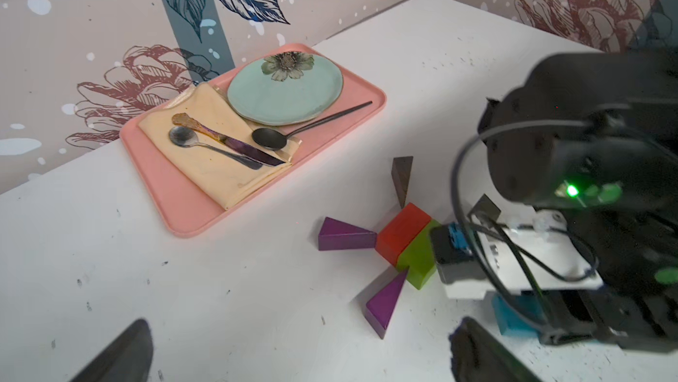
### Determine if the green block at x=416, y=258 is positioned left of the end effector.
no

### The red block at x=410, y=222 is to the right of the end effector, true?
yes

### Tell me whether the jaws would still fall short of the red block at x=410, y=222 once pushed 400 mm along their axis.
no

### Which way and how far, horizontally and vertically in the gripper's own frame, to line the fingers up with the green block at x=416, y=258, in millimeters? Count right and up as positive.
(117, -155)

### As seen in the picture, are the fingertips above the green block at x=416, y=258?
no

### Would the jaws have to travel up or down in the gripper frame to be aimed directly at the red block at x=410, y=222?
down

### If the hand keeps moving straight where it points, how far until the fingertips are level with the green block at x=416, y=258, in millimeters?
184

